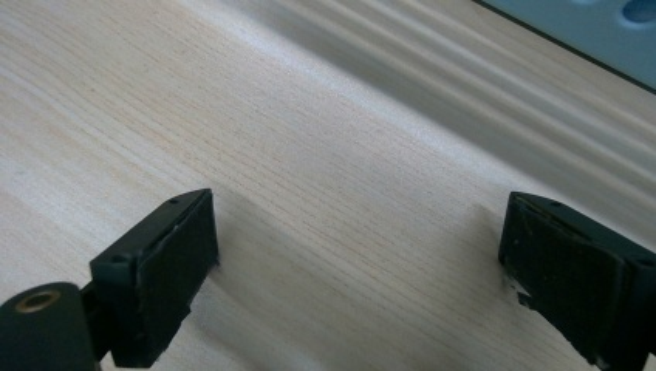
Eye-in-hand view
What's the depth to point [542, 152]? roughly 4.1 inches
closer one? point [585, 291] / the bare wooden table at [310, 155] point [585, 291]
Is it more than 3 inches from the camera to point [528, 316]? yes
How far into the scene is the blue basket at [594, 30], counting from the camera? roughly 3.9 inches
